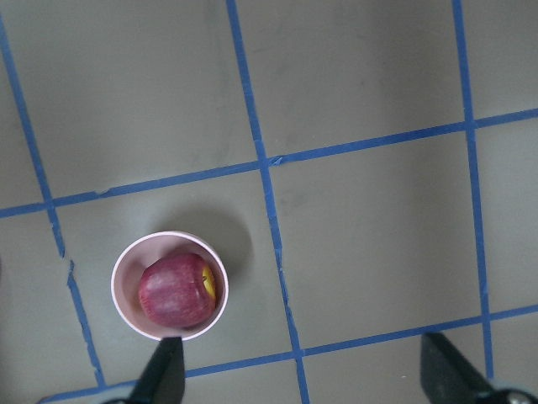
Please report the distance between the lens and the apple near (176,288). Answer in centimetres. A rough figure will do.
It's about 39 cm away.

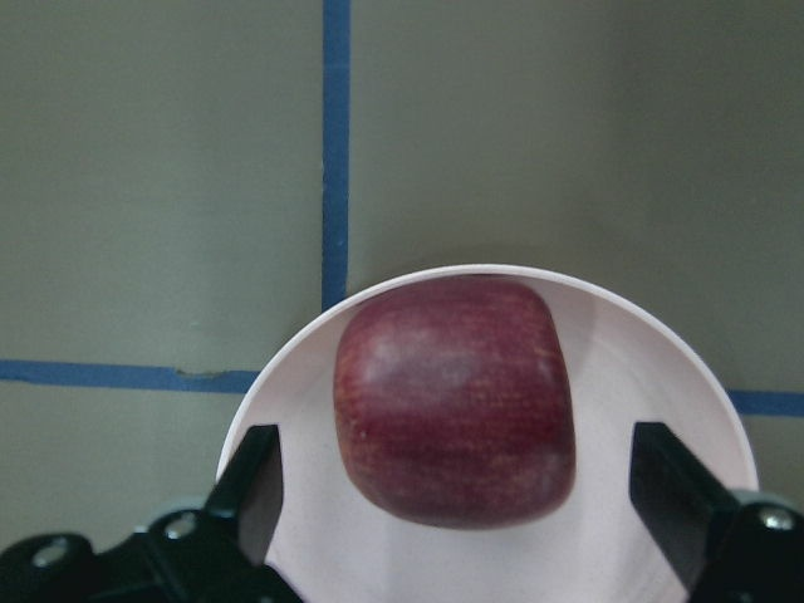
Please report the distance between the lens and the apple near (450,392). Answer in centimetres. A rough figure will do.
It's about 15 cm away.

